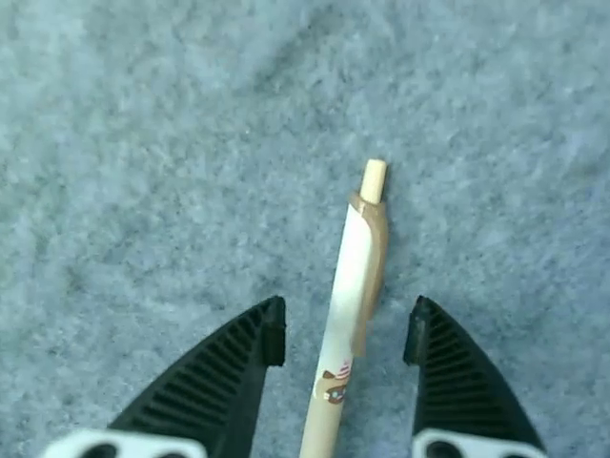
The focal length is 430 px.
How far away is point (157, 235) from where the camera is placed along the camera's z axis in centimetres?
13.2

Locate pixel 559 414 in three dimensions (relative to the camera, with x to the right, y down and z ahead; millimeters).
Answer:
(84, 64, 148)

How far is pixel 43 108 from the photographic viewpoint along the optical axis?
0.12m

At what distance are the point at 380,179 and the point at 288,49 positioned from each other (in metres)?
0.04

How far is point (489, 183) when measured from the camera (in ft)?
0.40

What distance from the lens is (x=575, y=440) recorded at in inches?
5.95

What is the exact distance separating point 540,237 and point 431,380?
0.200 ft

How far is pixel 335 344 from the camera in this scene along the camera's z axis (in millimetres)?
131

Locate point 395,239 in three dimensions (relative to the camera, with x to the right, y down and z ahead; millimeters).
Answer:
(24, 3, 129)

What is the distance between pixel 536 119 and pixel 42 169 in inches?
5.48

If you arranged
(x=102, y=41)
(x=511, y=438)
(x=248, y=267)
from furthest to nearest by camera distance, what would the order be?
(x=248, y=267) → (x=102, y=41) → (x=511, y=438)

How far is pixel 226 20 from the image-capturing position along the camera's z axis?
0.360 feet

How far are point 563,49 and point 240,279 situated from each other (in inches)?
4.29

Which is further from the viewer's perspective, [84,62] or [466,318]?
[466,318]

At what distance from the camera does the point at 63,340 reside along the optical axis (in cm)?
14.9

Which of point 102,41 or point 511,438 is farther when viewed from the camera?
point 102,41

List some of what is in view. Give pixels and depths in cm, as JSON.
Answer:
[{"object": "beige pen", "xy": [347, 304], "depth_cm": 12.8}]

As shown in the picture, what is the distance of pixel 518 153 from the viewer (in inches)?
4.61
